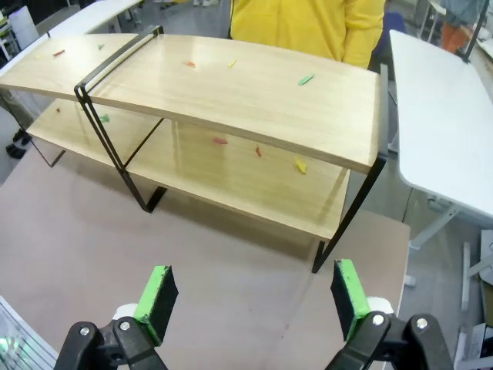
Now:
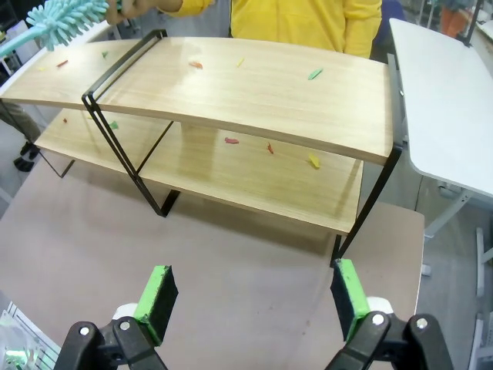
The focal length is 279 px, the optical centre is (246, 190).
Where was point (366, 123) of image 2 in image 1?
[353, 132]
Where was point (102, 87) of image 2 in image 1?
[95, 80]
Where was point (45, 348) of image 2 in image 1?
[26, 336]
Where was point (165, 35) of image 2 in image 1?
[161, 31]
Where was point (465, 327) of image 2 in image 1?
[447, 340]
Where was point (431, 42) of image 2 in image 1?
[430, 55]
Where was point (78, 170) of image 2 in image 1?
[68, 161]
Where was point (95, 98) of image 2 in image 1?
[87, 90]
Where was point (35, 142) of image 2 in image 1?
[28, 130]
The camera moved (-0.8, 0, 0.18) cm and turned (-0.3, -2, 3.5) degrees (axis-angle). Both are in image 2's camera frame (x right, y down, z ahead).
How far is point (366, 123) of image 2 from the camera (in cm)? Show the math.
Match in image 1: (353, 132)
Lens distortion: too large to triangulate
Depth: about 29.9 cm
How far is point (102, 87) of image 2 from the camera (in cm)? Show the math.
Match in image 1: (95, 80)
Lens distortion: too large to triangulate
Depth: about 36.9 cm
